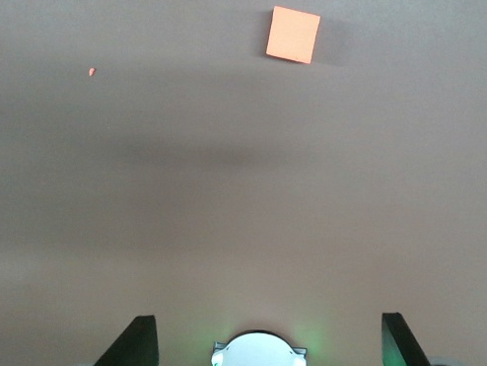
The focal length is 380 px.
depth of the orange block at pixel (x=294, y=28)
Looking through the camera, the orange block at pixel (x=294, y=28) is about 50.9 cm away.
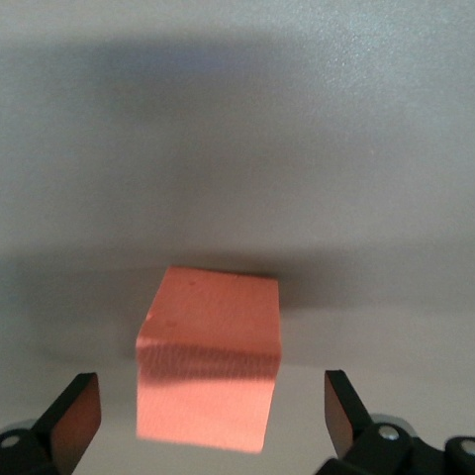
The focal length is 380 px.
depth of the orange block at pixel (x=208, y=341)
Looking through the camera, the orange block at pixel (x=208, y=341) is about 14.9 cm away.
